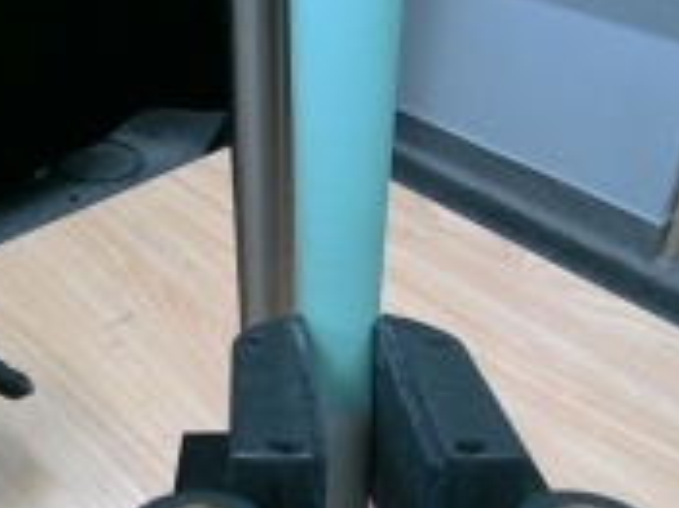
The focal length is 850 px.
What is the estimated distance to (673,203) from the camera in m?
1.660

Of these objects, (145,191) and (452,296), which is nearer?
(452,296)

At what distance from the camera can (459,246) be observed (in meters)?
0.685

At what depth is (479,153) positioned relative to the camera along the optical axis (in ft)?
6.423

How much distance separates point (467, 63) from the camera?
190.9 cm

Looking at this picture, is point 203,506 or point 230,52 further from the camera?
point 230,52

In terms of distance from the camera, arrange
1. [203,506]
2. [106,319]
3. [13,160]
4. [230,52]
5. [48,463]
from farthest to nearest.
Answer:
[13,160], [106,319], [48,463], [230,52], [203,506]

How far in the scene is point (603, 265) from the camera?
1.680 meters

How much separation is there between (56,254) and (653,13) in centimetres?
125.9

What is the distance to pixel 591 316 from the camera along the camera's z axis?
615mm

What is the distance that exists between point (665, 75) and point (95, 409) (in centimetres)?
135.7

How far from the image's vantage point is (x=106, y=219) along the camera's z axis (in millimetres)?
706

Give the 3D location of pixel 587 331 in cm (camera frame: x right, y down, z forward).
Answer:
(17.1, 5.5, 60.1)

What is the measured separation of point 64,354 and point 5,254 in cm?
14.3

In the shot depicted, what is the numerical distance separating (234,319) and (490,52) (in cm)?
139.0

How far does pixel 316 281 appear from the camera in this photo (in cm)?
9.5

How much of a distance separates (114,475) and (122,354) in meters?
0.107

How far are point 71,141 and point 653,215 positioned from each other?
1.234 m

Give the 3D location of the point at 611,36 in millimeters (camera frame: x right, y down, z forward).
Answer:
(493, -394, 1639)

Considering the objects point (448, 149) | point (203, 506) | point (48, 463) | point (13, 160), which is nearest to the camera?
point (203, 506)

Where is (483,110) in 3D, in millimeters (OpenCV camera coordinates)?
(309, -311, 1926)

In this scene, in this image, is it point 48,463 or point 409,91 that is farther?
point 409,91

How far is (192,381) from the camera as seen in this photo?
548 millimetres
